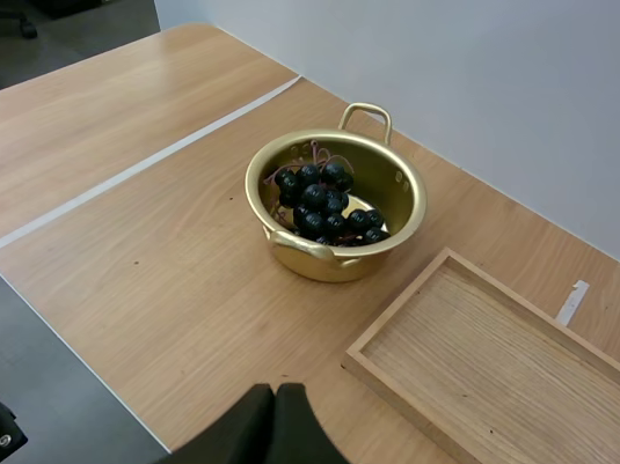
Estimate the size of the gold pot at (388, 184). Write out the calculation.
Actual span ≈ 15.5 cm
Edges: (306, 131), (373, 271)
Span in pixels = √((373 − 306)² + (271 − 131)²) = 155 px
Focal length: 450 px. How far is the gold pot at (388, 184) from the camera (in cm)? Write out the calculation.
Distance = focal length × actual span / span in pixels = 450 × 15.5 / 155 = 45.0 cm
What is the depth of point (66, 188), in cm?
46.6
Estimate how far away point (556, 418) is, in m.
0.370
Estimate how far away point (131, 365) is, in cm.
36.3
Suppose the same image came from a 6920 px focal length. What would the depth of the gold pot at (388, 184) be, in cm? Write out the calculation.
Distance = focal length × actual span / span in pixels = 6920 × 15.5 / 155 = 692.0 cm
